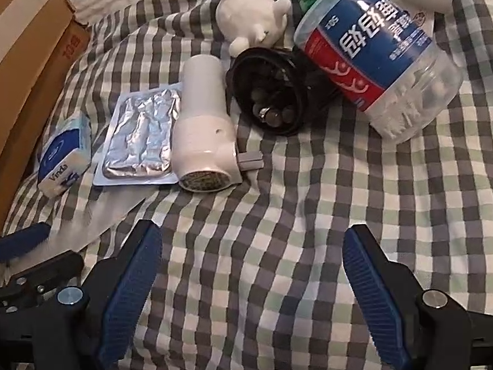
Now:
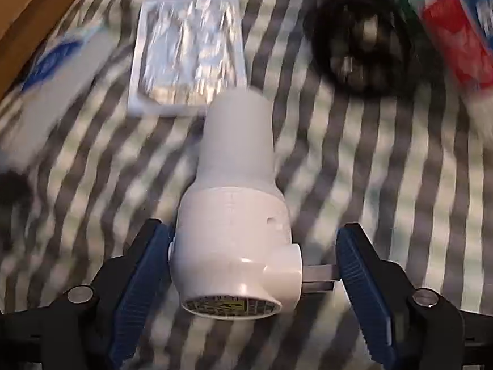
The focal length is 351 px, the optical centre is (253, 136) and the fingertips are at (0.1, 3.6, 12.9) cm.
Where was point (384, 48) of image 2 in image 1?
[289, 88]
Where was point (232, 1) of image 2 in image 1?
[177, 88]
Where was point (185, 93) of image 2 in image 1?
[142, 169]
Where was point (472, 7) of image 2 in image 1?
[333, 36]
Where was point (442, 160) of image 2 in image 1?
[353, 168]
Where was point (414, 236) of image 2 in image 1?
[330, 236]
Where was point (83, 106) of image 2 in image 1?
[80, 186]
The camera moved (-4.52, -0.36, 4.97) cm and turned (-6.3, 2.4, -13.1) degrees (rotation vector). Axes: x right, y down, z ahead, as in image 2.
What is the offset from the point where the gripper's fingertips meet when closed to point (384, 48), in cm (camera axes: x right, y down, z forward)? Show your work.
Match in image 1: (289, 88)
Lens distortion: too large to triangulate
Depth by eye ≈ 16.2 cm
Right of the camera ≈ 6.5 cm
Down from the camera ≈ -4.4 cm
From the fingertips = (right, down, depth) - fingertips = (6.5, -4.4, 16.2) - (0.1, 3.6, 12.9) = (6.4, -8.0, 3.3) cm
Would the fingertips close on that exact spot? no
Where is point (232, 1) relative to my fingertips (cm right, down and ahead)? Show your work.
Match in image 1: (177, 88)
Lens distortion: small
With the camera's turn undone = (177, 88) rotated by (6.3, -2.4, 13.1) degrees = (177, 29)
Parallax in x = 177 - 232 = -55 px
Pixels from centre = 177 - 253 = -76 px
Depth = (focal length × move right - pixels from centre × move ahead) / parallax = (351 × (-4.52) - (-76) × 4.97) / (-55) = (-1586.52 - (-377.72)) / (-55) = -1208.8 / (-55) = 22.0 cm
Right of the camera ≈ -1.4 cm
Down from the camera ≈ -8.9 cm
From the fingertips = (right, down, depth) - fingertips = (-1.4, -8.9, 22.0) - (0.1, 3.6, 12.9) = (-1.5, -12.5, 9.1) cm
Would the fingertips close on that exact spot? no
